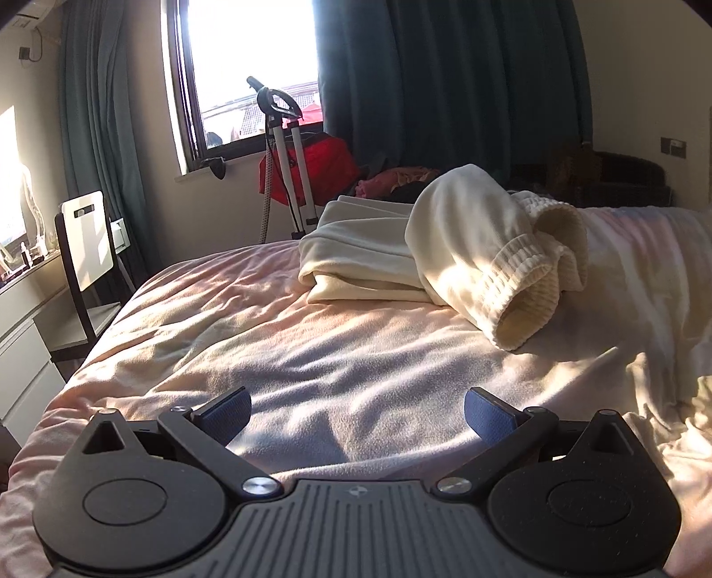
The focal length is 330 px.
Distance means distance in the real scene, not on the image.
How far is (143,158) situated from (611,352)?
2066mm

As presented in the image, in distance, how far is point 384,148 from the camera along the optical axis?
1.40m

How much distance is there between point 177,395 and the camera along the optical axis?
29.3 cm

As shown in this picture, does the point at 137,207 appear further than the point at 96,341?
Yes

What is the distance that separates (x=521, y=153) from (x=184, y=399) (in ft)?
5.87

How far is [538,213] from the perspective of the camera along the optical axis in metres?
0.30

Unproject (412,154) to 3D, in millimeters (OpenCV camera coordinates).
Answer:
(256, -723, 1424)

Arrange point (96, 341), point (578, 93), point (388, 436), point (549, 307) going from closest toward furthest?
point (388, 436), point (549, 307), point (96, 341), point (578, 93)

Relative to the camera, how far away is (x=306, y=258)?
0.48m

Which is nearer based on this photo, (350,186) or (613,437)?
(613,437)

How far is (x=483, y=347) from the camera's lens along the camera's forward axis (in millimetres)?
306

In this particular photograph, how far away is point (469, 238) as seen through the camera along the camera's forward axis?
341 millimetres

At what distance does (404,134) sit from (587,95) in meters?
1.17

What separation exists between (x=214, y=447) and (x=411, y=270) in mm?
376

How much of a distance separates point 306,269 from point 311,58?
1529mm

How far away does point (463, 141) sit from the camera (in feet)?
4.56

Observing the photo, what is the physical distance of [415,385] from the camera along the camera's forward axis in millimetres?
272

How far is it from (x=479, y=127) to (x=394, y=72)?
48.6 cm

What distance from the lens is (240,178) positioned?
152.4 centimetres

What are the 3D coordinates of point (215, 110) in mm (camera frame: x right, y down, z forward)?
(-787, -1098, 1476)

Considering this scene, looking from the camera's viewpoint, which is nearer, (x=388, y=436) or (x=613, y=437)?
(x=613, y=437)

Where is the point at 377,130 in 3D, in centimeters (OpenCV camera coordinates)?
(8.9, -81.7, 135.7)

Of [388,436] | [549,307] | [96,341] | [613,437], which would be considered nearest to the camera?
[613,437]
